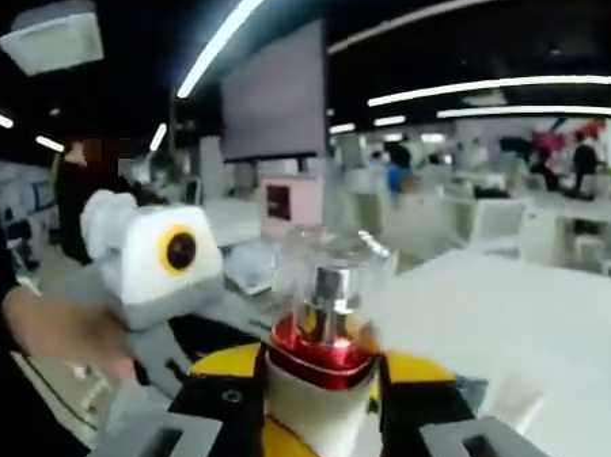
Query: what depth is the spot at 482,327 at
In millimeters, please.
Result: Maybe 592 millimeters.
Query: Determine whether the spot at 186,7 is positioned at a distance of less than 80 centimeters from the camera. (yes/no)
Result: no
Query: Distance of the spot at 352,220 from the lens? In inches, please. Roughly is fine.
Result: 154 inches, roughly.
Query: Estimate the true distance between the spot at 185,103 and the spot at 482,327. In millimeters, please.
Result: Best guess: 5103 millimeters.
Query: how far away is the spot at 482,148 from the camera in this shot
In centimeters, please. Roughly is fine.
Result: Approximately 380 centimeters.
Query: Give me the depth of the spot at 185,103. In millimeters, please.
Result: 4330 millimeters or so.
